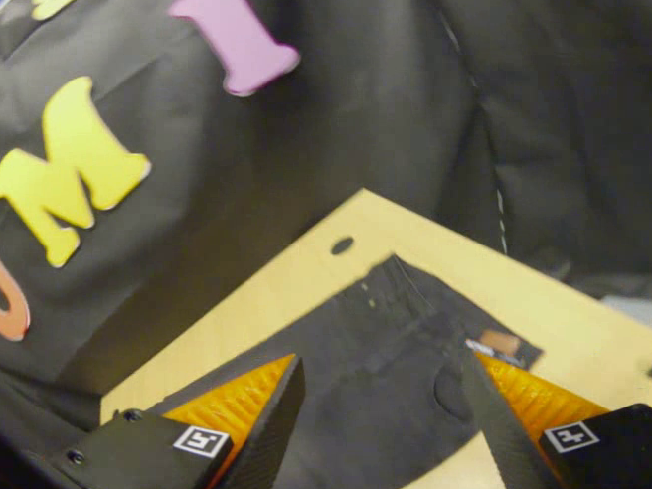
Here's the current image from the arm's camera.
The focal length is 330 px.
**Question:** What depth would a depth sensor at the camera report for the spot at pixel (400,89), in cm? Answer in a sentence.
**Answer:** That's 63.5 cm.

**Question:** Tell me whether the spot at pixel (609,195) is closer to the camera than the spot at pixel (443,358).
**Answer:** no

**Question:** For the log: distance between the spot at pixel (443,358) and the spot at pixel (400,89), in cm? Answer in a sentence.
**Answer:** The distance is about 63.4 cm.

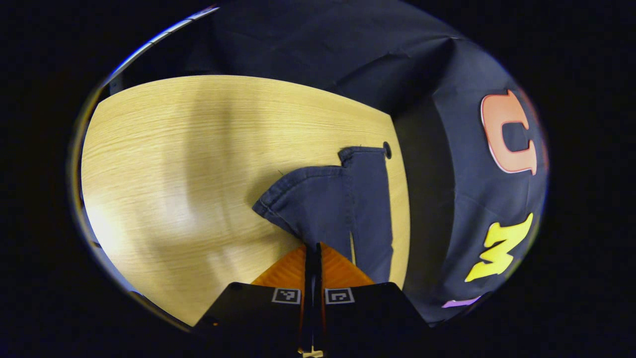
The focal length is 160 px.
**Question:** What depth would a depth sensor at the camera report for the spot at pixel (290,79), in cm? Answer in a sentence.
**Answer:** That's 49.7 cm.

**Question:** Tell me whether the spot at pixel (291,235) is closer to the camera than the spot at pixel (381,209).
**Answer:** yes

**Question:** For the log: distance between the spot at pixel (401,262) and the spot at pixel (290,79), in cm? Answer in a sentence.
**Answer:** The distance is about 91.5 cm.

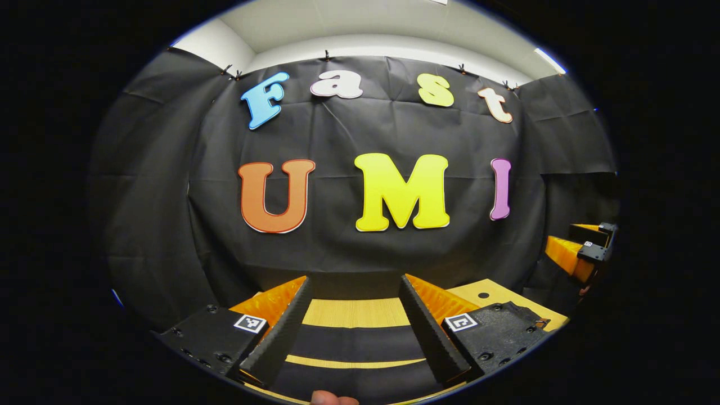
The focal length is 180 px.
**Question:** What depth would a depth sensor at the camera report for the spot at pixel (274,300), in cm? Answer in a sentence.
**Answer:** That's 9.2 cm.

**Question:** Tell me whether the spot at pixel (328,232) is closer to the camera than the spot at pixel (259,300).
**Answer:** no

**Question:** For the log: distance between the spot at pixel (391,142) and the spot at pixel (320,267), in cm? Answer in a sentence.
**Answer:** The distance is about 55.1 cm.

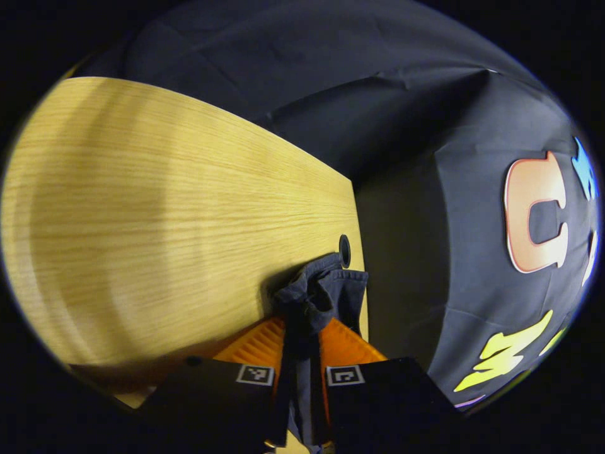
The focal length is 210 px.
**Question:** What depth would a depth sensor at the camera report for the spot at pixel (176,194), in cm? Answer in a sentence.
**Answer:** That's 8.4 cm.

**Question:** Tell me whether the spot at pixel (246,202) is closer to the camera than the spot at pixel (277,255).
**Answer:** yes

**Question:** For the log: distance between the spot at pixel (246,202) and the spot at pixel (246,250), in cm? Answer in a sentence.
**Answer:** The distance is about 3.5 cm.

